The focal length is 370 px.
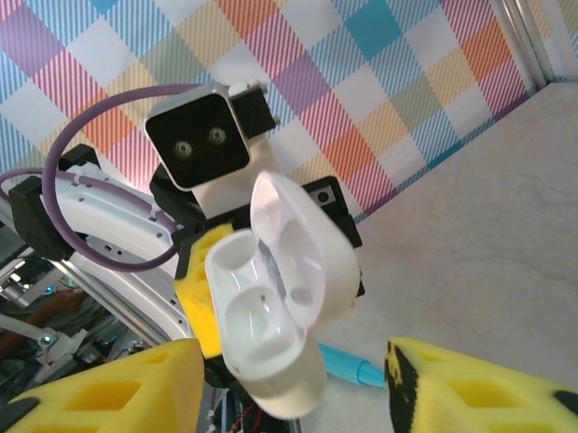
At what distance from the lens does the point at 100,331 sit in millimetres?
1380

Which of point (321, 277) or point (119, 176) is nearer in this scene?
point (321, 277)

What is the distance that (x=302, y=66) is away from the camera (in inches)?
28.05

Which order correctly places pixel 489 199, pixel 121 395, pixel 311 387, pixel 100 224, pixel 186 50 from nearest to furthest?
pixel 121 395, pixel 311 387, pixel 100 224, pixel 489 199, pixel 186 50

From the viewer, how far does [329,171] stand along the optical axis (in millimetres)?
792

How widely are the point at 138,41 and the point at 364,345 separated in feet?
2.11

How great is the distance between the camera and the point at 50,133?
690 millimetres

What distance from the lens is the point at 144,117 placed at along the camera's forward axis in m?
0.70

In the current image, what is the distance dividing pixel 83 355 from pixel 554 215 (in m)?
1.45

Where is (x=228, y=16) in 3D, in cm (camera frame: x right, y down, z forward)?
(-11.0, -36.6, 66.6)

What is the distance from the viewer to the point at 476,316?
17.14 inches

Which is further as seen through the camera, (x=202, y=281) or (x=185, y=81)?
(x=185, y=81)

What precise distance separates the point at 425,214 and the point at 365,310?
0.22 m

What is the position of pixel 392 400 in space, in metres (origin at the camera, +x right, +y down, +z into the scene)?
(0.025, 0.045, 0.088)

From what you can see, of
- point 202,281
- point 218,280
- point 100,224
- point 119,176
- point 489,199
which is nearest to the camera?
point 218,280

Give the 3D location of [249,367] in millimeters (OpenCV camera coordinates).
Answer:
(-10, 38, 92)

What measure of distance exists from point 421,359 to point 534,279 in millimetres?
436

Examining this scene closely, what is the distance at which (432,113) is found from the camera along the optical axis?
2.568 feet

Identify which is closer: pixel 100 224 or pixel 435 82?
pixel 100 224

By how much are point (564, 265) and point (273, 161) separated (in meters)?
0.40

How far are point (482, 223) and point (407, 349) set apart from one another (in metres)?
0.54

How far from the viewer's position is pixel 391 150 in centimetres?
79.7

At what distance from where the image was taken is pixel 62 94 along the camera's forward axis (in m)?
0.67
